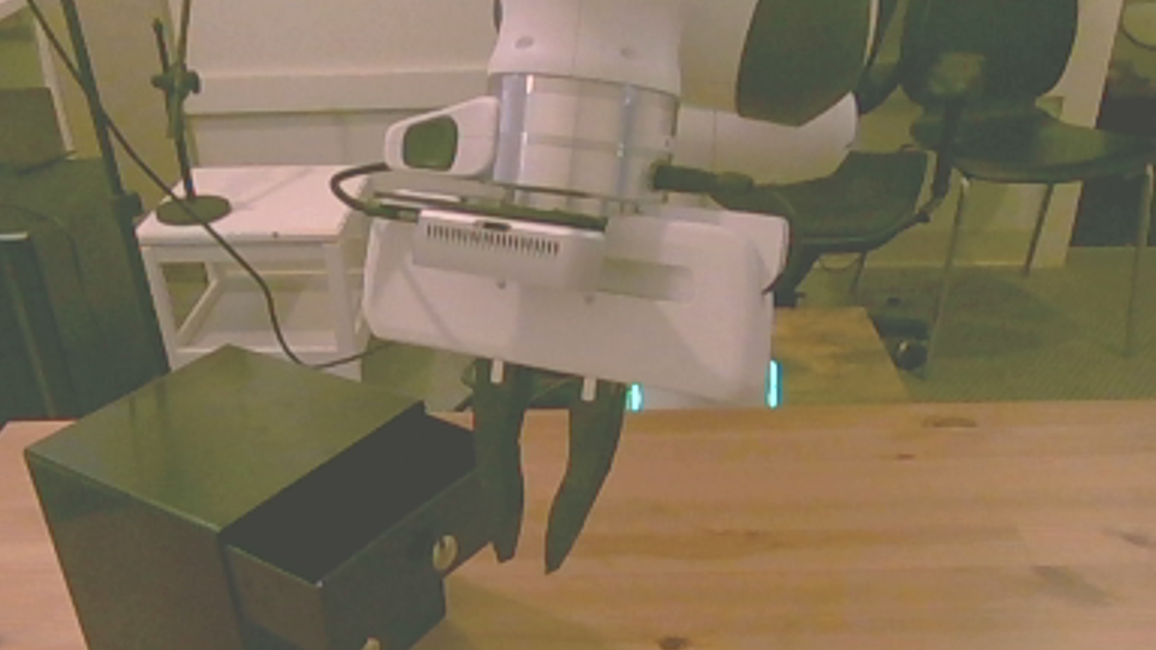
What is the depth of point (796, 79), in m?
0.555
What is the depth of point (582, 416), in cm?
54.4
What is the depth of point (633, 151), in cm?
49.8
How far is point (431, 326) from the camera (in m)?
0.564
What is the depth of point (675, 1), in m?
0.494
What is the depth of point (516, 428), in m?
0.572
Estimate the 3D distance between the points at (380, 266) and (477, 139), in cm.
8.6
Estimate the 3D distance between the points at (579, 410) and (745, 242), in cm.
10.8
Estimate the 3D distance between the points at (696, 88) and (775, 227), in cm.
11.9
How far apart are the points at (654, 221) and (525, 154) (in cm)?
6.2
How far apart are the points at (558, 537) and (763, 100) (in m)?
0.234
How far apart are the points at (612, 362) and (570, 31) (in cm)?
13.9
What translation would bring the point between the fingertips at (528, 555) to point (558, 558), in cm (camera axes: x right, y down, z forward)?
1.4, 0.1, -2.0
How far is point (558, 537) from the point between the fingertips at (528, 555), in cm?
2.8
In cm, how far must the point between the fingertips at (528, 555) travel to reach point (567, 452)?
6.2
